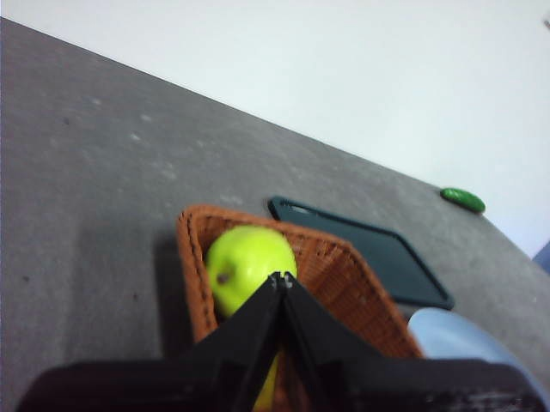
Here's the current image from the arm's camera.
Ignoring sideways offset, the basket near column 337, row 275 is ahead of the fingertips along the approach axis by 24 cm.
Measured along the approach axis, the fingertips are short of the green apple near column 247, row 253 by 14 cm.
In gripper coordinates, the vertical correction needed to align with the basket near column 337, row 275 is 13 cm down.
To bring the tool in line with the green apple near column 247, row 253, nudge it left.
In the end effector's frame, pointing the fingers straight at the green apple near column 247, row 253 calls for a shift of 3 cm to the left and 6 cm down.
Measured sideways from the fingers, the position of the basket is 6 cm to the right.
